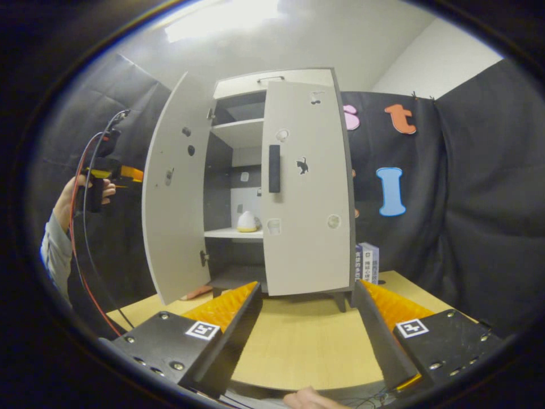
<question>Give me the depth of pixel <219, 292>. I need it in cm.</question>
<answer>~58.9 centimeters.</answer>
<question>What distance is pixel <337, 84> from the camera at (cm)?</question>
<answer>~54.1 centimeters.</answer>
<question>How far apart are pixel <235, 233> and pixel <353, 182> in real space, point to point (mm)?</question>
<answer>~719 millimeters.</answer>
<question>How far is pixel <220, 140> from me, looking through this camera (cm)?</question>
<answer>~74.6 centimeters.</answer>
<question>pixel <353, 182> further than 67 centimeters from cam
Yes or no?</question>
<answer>Yes.</answer>
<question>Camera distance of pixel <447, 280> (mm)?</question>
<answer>~650 millimeters.</answer>
